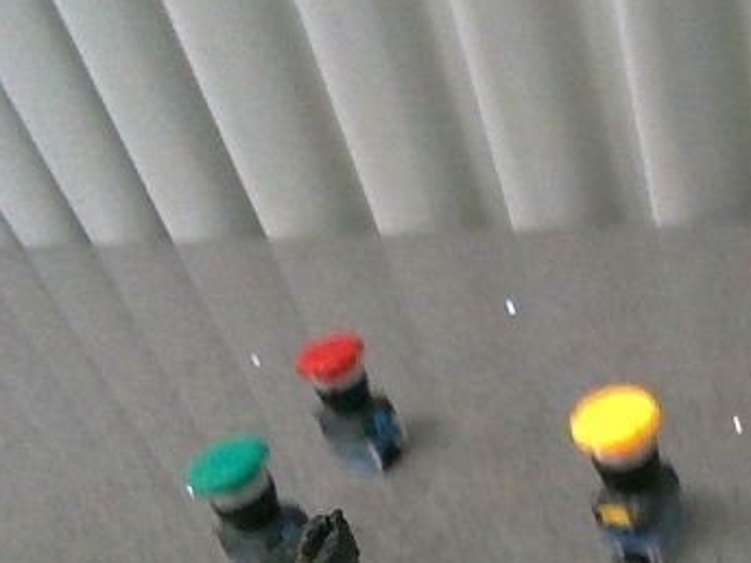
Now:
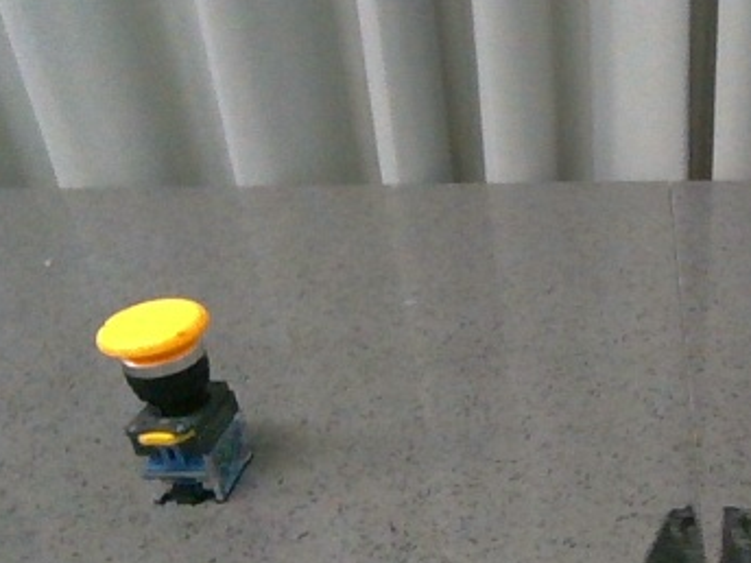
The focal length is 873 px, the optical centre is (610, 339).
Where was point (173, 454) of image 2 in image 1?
[627, 531]
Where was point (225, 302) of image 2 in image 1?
[656, 354]
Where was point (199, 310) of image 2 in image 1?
[652, 406]
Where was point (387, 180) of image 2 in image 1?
out of view
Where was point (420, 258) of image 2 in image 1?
out of view
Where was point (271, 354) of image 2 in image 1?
[701, 415]
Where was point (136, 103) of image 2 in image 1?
[570, 150]
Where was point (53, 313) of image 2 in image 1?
[518, 359]
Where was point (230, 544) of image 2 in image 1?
out of view
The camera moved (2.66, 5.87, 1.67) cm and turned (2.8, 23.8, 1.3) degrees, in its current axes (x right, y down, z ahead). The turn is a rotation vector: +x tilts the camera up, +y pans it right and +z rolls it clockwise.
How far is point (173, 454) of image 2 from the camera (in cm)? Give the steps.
Same point in image 1: (627, 531)
Lens distortion: small
Corrected for the turn = (627, 531) rotated by (-2.8, -23.8, -1.3) degrees = (248, 599)
Disparity in y = 599 - 454 = 145 px
Pixels from centre = 599 - 339 = 260 px
Depth = (focal length * move down - pixels from centre * move ahead) / disparity = (873 * 5.87 - 260 * 1.67) / 145 = (5124.51 - 434.2) / 145 = 4690.31 / 145 = 32.3 cm
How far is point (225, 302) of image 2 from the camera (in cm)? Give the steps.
Same point in image 1: (656, 354)
Lens distortion: small
Corrected for the turn = (656, 354) rotated by (-2.8, -23.8, -1.3) degrees = (279, 403)
Disparity in y = 403 - 302 = 101 px
Pixels from centre = 403 - 339 = 64 px
Depth = (focal length * move down - pixels from centre * move ahead) / disparity = (873 * 5.87 - 64 * 1.67) / 101 = (5124.51 - 106.88) / 101 = 5017.63 / 101 = 49.7 cm
